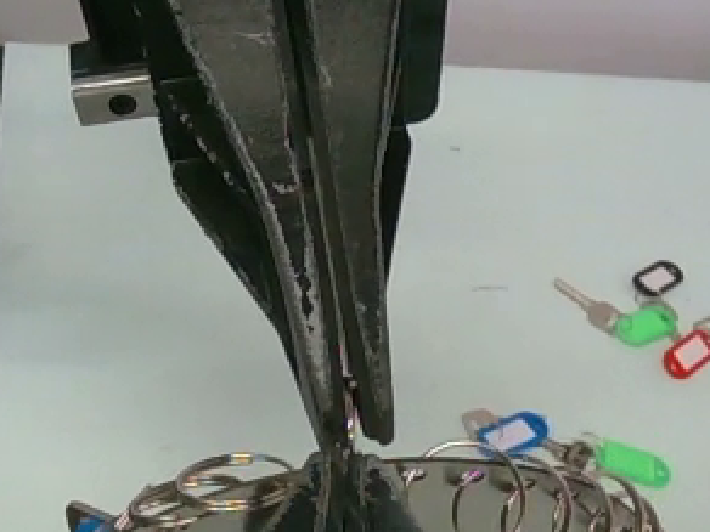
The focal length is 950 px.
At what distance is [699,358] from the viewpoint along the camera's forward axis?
0.62 metres

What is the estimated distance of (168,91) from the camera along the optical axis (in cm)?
19.5

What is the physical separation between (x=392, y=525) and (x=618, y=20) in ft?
2.73

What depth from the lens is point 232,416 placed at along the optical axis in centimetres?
52.7

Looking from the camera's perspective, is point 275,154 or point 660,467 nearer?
point 275,154

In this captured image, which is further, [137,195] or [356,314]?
[137,195]

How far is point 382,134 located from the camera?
0.545 feet

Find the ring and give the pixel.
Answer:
(130,521)

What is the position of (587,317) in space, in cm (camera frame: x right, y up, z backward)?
(15.5, -3.5, -63.5)

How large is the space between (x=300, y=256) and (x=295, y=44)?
0.04 metres

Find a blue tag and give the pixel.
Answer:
[509, 433]

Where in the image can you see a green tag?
[628,460]

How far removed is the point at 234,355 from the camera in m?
0.56

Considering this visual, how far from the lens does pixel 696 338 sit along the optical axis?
0.63 metres

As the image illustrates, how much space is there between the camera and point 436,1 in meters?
0.20

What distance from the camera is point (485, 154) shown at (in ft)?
2.41

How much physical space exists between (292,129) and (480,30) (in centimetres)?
72.3

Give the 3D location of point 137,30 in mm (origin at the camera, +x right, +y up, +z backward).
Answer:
(-46, 50, -208)

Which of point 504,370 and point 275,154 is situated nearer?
point 275,154

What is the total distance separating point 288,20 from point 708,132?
2.385ft
